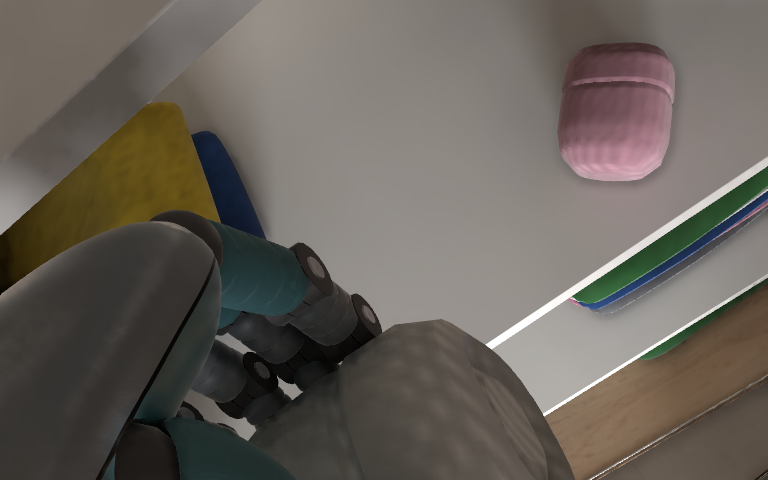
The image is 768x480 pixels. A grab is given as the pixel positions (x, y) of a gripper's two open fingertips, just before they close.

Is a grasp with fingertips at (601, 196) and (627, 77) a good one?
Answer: No

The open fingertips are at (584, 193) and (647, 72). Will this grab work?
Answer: No

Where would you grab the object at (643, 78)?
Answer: [[551, 120], [690, 116]]

